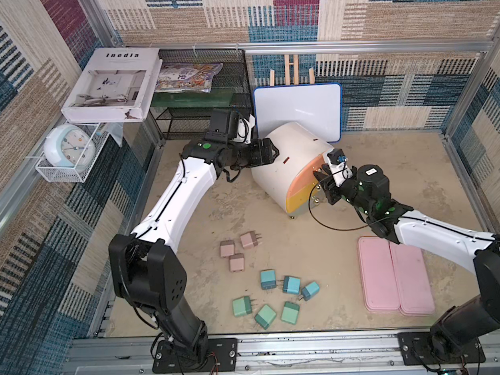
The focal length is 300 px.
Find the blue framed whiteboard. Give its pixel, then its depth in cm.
(318, 108), 107.0 cm
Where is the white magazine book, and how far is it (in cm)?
(111, 85), 76.1 cm
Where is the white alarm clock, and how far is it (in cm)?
(65, 145), 65.7 cm
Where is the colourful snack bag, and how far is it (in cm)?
(173, 77), 85.7 cm
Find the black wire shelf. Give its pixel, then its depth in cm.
(178, 116), 117.8 cm
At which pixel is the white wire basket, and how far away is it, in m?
(46, 169), 0.640 m
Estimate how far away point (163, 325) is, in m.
0.548
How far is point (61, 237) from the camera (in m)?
0.748
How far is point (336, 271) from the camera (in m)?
0.877
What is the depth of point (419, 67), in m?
1.055
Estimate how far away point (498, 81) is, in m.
0.974
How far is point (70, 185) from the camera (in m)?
0.777
